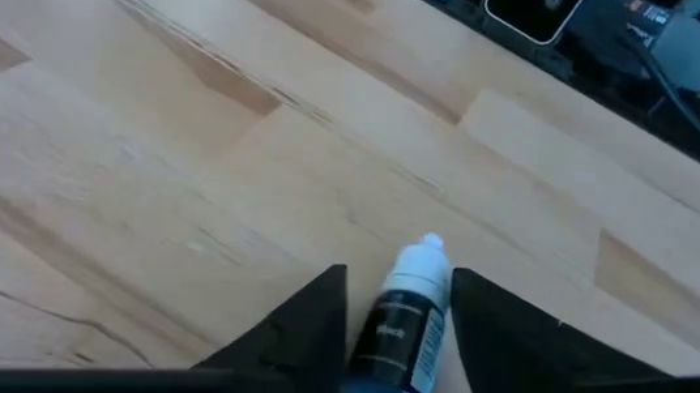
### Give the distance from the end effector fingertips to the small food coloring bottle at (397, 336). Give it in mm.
22

